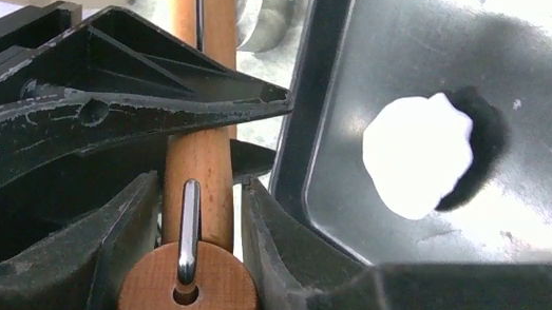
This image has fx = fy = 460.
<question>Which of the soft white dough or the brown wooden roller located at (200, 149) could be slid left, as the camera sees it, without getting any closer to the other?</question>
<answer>the brown wooden roller</answer>
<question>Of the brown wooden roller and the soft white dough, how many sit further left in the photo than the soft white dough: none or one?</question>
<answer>one</answer>
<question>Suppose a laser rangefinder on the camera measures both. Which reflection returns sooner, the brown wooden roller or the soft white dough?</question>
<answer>the brown wooden roller</answer>
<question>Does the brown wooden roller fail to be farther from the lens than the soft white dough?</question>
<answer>yes</answer>
